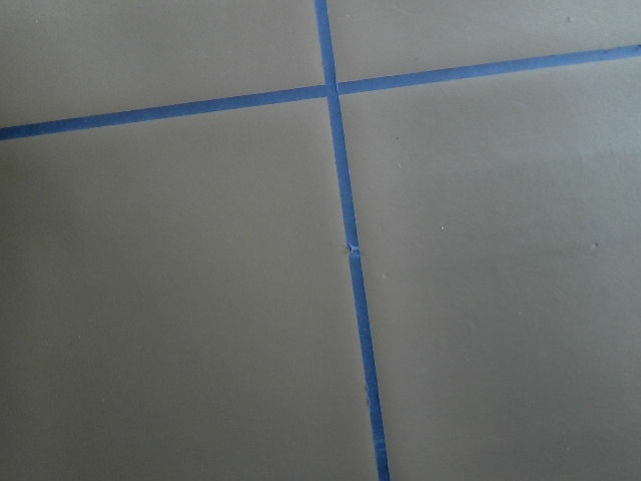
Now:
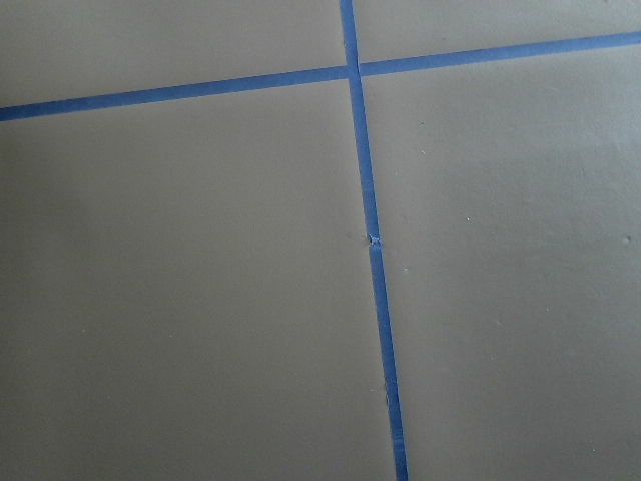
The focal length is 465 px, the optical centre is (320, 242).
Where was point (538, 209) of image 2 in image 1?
[509, 218]
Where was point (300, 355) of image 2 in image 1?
[285, 358]
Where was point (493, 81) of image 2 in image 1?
[464, 98]
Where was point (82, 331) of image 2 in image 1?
[78, 337]
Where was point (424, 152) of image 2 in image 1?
[399, 165]
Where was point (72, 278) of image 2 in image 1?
[68, 287]
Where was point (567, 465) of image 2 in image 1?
[542, 463]
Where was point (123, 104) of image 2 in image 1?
[116, 123]
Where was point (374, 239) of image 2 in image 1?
[353, 248]
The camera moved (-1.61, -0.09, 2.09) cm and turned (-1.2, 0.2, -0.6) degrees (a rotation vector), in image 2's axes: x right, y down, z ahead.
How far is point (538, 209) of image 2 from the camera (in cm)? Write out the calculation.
Match in image 1: (509, 218)
Lens distortion: small
Corrected for the turn = (509, 218) rotated by (1.2, -0.2, 0.6) degrees = (508, 210)
Disparity in x = 508 - 538 = -30 px
Pixels from centre = 508 - 320 = 188 px
Depth = (focal length * move right - pixels from centre * move ahead) / disparity = (465 * (-1.61) - 188 * 2.09) / (-30) = (-748.65 - 392.92) / (-30) = -1141.57 / (-30) = 38.1 cm
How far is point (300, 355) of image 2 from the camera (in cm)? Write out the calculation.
Match in image 1: (285, 358)
Lens distortion: small
Corrected for the turn = (285, 358) rotated by (1.2, -0.2, 0.6) degrees = (282, 347)
Disparity in x = 282 - 300 = -18 px
Pixels from centre = 282 - 320 = -38 px
Depth = (focal length * move right - pixels from centre * move ahead) / disparity = (465 * (-1.61) - (-38) * 2.09) / (-18) = (-748.65 - (-79.42)) / (-18) = -669.23 / (-18) = 37.2 cm
